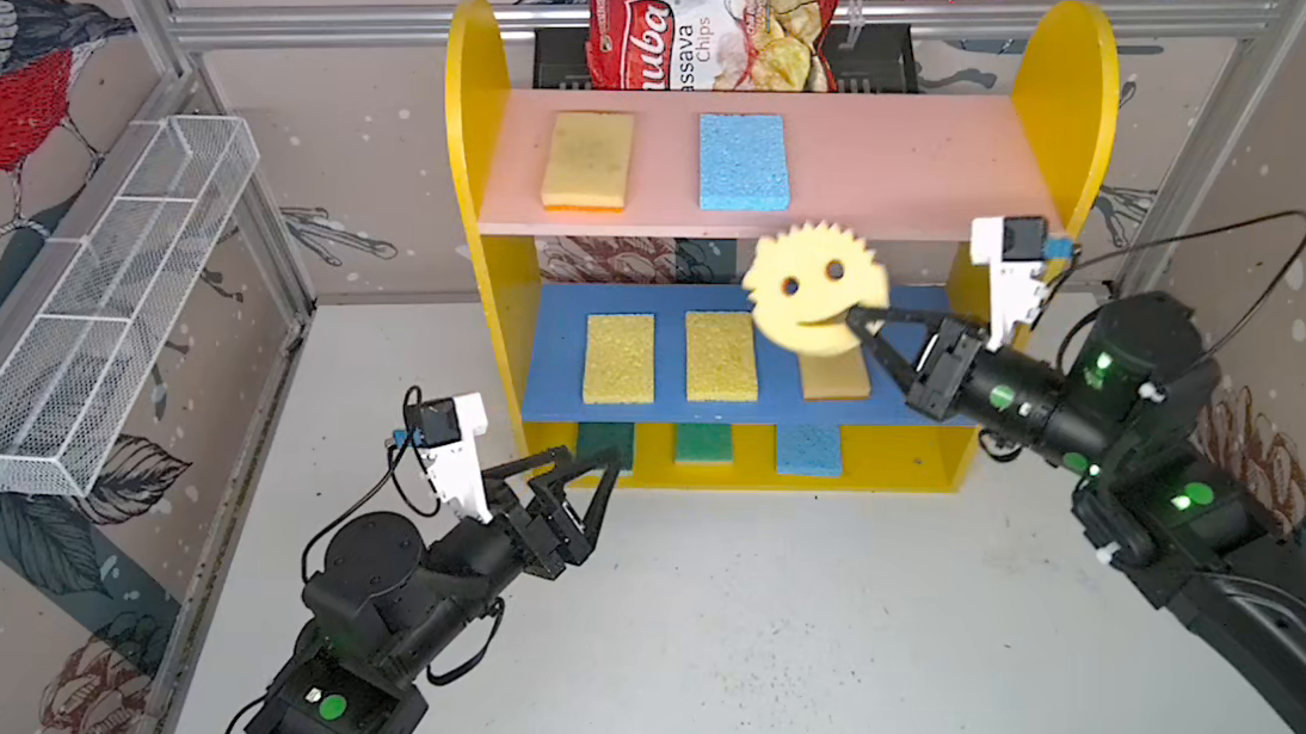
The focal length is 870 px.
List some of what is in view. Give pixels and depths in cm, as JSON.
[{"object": "yellow sponge", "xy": [720, 353], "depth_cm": 95.8}]
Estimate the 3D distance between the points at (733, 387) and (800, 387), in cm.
7.2
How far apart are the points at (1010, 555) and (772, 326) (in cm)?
51.3
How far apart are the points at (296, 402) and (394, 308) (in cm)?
18.8
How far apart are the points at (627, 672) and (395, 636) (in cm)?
40.3
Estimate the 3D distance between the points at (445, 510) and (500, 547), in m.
0.05
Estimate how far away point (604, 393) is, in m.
0.92
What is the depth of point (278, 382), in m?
1.21
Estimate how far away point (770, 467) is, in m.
1.03
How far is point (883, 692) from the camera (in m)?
0.87
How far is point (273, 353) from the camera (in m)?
1.23
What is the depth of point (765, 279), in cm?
65.2
